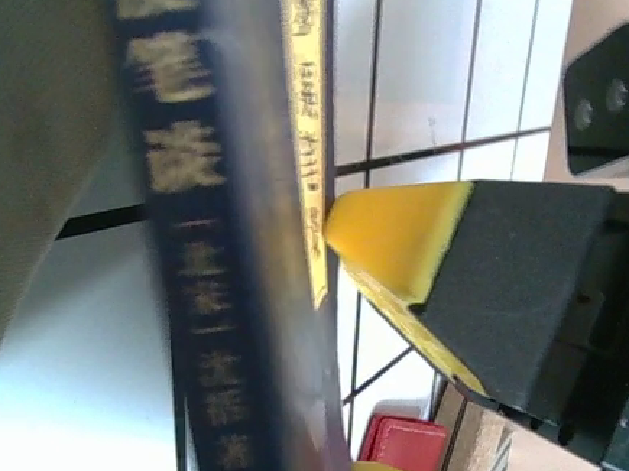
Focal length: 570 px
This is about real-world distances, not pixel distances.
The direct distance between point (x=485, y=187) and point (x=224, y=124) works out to 115mm.
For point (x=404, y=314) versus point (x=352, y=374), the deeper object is point (x=352, y=374).
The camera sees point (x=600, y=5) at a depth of 461mm.
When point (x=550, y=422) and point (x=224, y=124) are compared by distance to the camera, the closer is point (x=224, y=124).
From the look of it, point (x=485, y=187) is 143mm from the camera.
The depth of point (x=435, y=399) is 339mm.
